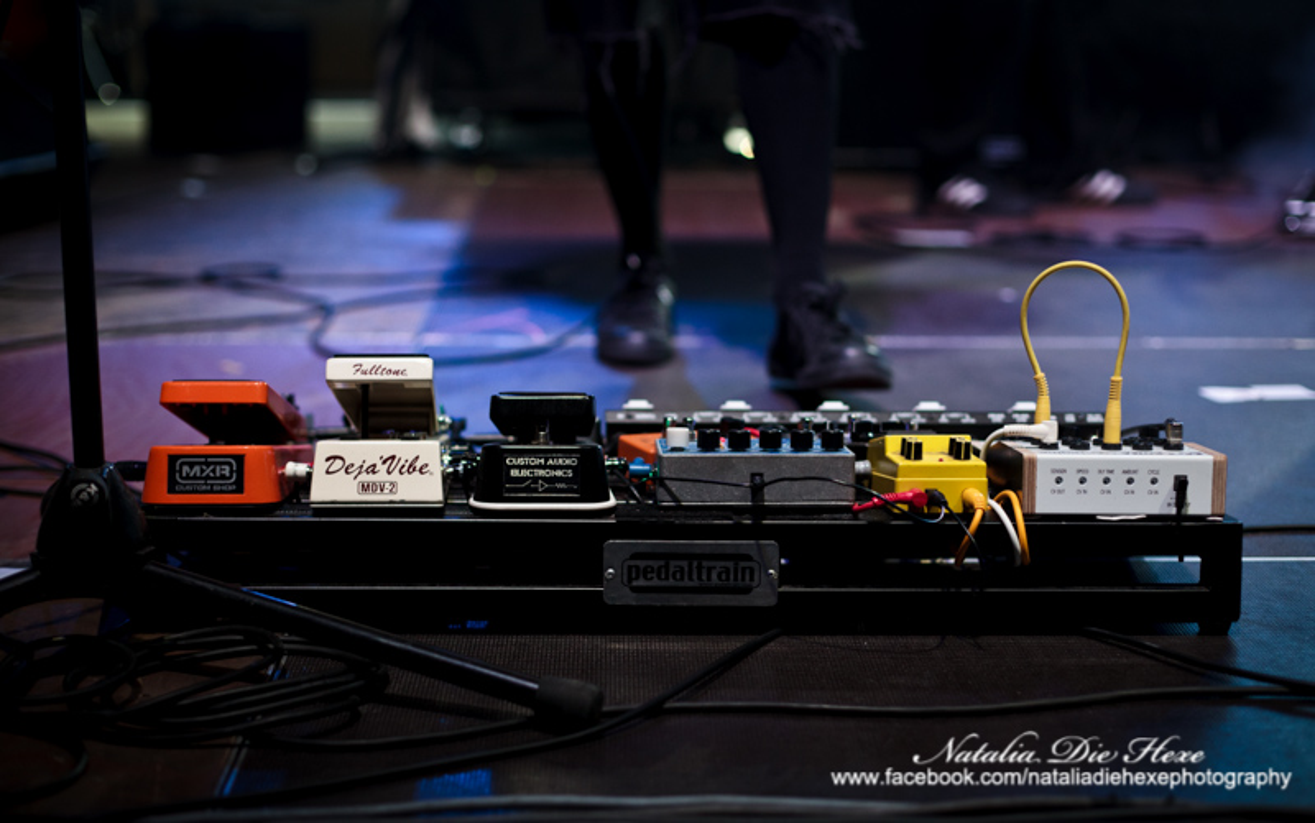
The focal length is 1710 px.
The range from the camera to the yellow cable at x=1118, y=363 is 4.7 ft.
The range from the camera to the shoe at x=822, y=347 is 6.0 ft.
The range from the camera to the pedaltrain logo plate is 4.6 ft.
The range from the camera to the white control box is 4.6 ft.
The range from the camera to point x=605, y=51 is 6.6 ft.
